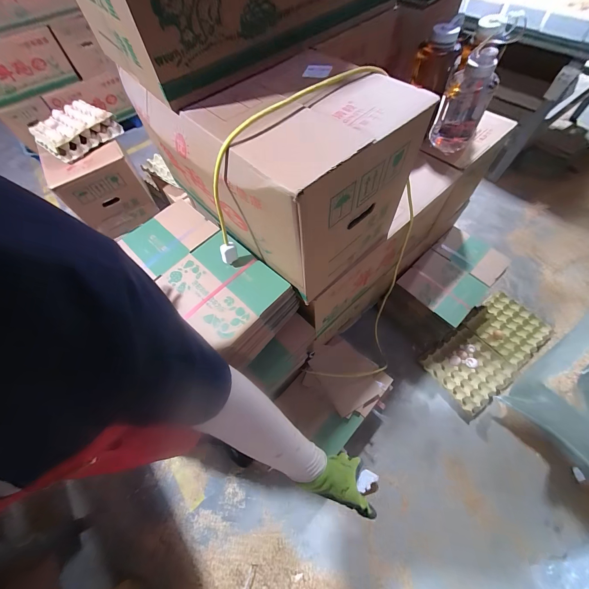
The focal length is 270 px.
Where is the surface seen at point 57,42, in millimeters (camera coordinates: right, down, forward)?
(-1375, -1461, 1536)

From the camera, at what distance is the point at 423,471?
40.09 inches

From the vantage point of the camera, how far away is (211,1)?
0.383m

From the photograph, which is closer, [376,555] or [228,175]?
[228,175]

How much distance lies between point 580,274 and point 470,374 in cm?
90.6

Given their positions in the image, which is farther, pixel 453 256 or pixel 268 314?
pixel 453 256

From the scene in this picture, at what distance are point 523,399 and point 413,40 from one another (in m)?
1.268

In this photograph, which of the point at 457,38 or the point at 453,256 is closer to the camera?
the point at 457,38

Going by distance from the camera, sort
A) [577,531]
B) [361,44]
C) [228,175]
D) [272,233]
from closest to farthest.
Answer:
1. [228,175]
2. [272,233]
3. [361,44]
4. [577,531]

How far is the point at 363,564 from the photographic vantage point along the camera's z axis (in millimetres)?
892

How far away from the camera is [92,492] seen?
1.069m

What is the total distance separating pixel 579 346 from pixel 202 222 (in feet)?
4.785

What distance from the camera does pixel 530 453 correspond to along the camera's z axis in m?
1.032

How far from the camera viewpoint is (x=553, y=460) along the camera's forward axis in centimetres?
100.4

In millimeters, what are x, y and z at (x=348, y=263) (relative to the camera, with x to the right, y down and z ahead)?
(126, -72, 614)

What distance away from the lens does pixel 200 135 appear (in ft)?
1.423

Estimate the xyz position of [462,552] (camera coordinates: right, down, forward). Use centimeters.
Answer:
(55.6, 85.3, 87.5)

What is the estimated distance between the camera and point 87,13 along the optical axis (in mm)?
465

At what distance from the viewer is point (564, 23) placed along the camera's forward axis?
122.8cm

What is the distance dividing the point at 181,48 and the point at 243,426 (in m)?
0.543

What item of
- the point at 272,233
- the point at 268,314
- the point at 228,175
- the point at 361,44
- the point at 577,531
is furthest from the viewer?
the point at 577,531

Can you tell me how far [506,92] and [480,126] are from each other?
40.61 inches

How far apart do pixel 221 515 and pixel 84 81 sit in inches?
103.34
